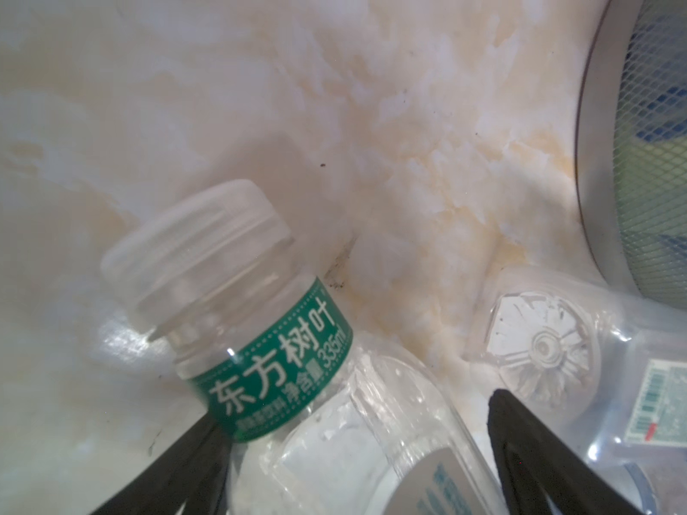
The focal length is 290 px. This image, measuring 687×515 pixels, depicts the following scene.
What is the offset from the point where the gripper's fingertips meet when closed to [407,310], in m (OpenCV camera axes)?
(0.021, -0.026, 0.028)

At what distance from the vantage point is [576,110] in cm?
12.8

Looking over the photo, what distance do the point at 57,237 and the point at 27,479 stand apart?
0.071m

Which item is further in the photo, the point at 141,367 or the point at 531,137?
the point at 531,137

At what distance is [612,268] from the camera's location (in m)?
0.144

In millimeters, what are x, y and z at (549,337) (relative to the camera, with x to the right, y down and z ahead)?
(76, 27, 101)

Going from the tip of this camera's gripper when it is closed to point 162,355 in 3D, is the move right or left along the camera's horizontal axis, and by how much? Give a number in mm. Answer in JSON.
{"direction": "left", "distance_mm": 66}

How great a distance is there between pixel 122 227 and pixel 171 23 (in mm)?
58

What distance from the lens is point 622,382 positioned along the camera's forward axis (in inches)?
3.22

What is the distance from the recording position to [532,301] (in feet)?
0.360

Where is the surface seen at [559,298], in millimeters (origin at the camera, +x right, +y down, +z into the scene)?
(79, 14, 99)

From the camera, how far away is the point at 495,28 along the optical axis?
0.110 meters

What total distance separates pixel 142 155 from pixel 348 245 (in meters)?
0.070

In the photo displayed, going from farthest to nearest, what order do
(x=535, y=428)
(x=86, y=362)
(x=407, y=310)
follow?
(x=407, y=310), (x=86, y=362), (x=535, y=428)

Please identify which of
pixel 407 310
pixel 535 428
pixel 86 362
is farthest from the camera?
pixel 407 310

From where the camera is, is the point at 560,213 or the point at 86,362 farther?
the point at 560,213

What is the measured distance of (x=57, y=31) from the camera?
8.0cm

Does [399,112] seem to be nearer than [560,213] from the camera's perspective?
Yes

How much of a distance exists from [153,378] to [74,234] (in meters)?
0.048

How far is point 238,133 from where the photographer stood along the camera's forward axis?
0.095m

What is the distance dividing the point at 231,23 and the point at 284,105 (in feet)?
0.084

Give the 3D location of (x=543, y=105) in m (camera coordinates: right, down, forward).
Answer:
(0.092, -0.065, 0.122)

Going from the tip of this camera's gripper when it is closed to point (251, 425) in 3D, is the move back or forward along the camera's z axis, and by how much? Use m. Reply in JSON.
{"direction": "back", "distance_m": 0.027}

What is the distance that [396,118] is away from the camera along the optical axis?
10.7 centimetres

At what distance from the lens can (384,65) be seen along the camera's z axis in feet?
0.334

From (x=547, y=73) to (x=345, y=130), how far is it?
10.0 cm

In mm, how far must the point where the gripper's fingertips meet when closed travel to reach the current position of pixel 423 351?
46
